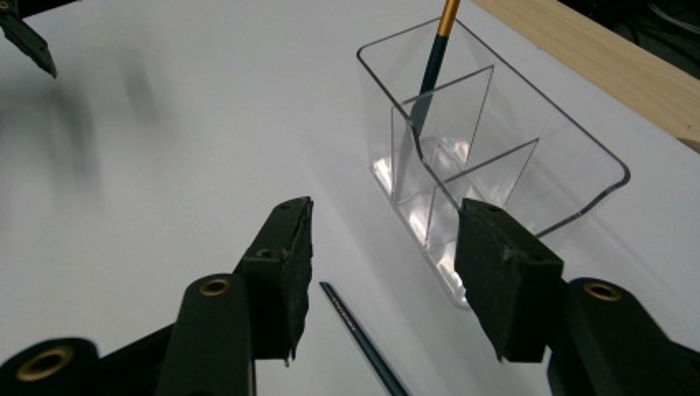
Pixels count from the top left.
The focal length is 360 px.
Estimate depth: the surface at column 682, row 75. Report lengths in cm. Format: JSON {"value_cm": 33.4}
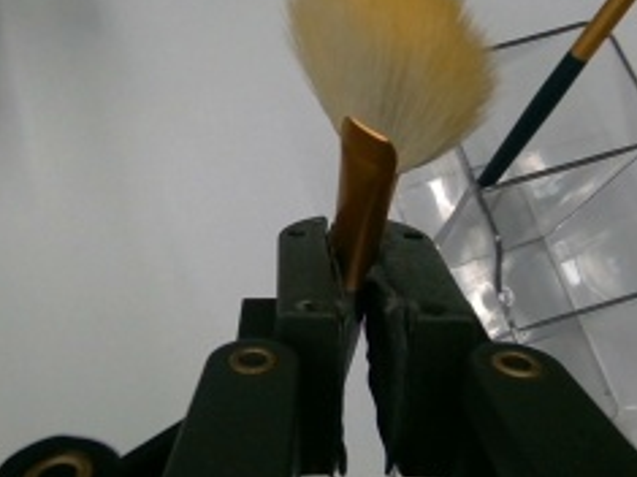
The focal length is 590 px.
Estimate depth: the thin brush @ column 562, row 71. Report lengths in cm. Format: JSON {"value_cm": 19.6}
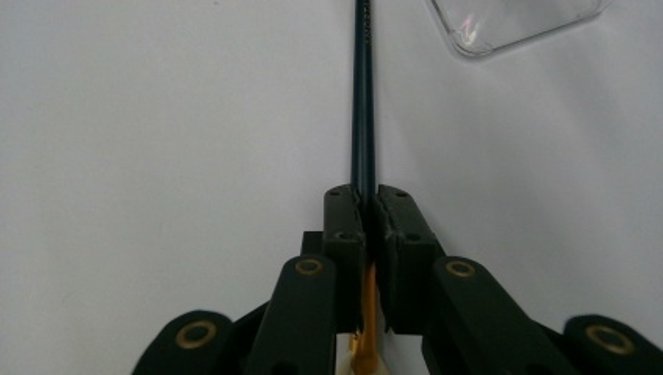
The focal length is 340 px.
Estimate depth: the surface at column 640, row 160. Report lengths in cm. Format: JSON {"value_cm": 11.5}
